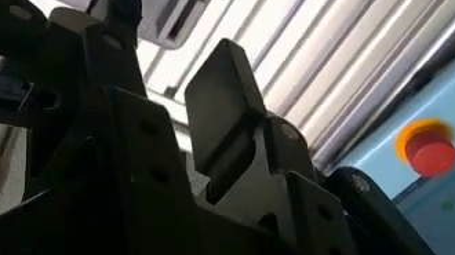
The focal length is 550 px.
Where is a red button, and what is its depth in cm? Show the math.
Location: (433, 156)
Opposite edges: (420, 131), (442, 174)
Span in the image = sqrt((442 - 420)**2 + (174 - 131)**2) = 48 px
Actual span ~ 3.1 cm
Distance = focal length * actual span / span in the image = 550 * 3.1 / 48 = 35.5 cm
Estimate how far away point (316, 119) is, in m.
0.391
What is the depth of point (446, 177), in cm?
38.0
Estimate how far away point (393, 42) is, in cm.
36.0
